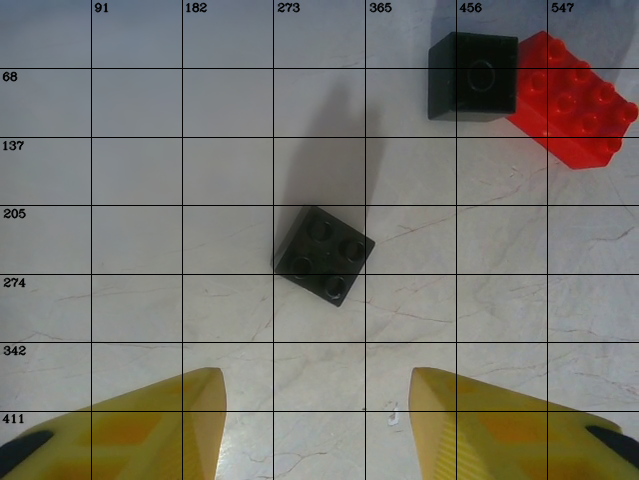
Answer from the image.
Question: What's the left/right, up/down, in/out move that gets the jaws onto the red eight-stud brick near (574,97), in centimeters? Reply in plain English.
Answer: 11.6cm right, 5.4cm up and 11.6cm forward to get there.

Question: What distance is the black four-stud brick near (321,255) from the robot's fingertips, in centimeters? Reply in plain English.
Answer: I estimate 7.1cm.

